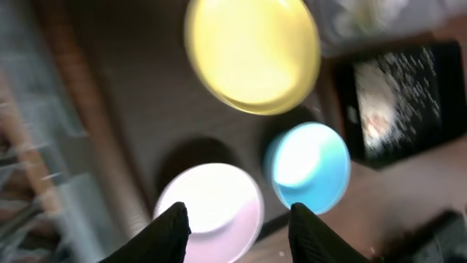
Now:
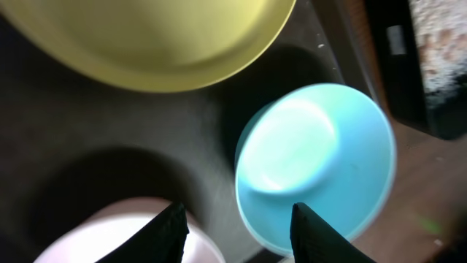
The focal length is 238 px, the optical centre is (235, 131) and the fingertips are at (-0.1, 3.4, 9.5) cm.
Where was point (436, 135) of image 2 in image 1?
[369, 166]
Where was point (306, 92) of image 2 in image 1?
[311, 127]
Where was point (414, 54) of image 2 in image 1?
[360, 122]
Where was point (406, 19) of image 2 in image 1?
[356, 104]
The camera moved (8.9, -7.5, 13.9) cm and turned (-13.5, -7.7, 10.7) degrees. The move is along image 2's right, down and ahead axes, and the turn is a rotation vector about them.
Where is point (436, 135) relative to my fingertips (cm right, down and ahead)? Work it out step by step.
Match in image 1: (369, 166)
Lens distortion: small
Without the rotation = (369, 166) rotated by (13.5, 7.7, -10.7) degrees = (415, 79)
Shift in y = 79 - 135 = -56 px
Pixels from centre = 79 - 131 = -52 px
Depth = (focal length × move down - pixels from centre × move ahead) / shift = (238 × (-7.5) - (-52) × 13.9) / (-56) = (-1785 - (-722.8)) / (-56) = -1062.2 / (-56) = 19.0 cm
Right of the camera ≈ 16.4 cm
Down from the camera ≈ 0.3 cm
From the fingertips = (right, down, depth) - fingertips = (16.4, 0.3, 19.0) - (-0.1, 3.4, 9.5) = (16.5, -3.1, 9.5) cm
Between the fingers? no
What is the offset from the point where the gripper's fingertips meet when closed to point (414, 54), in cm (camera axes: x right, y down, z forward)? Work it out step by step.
Match in image 1: (360, 122)
Lens distortion: small
Without the rotation = (360, 122) rotated by (13.5, 7.7, -10.7) degrees = (402, 31)
Shift in y = 31 - 54 = -23 px
Pixels from centre = 31 - 131 = -100 px
Depth = (focal length × move down - pixels from centre × move ahead) / shift = (238 × (-7.5) - (-100) × 13.9) / (-23) = (-1785 - (-1390)) / (-23) = -395 / (-23) = 17.2 cm
Right of the camera ≈ 13.2 cm
Down from the camera ≈ -5.7 cm
From the fingertips = (right, down, depth) - fingertips = (13.2, -5.7, 17.2) - (-0.1, 3.4, 9.5) = (13.3, -9.1, 7.7) cm
Between the fingers? no
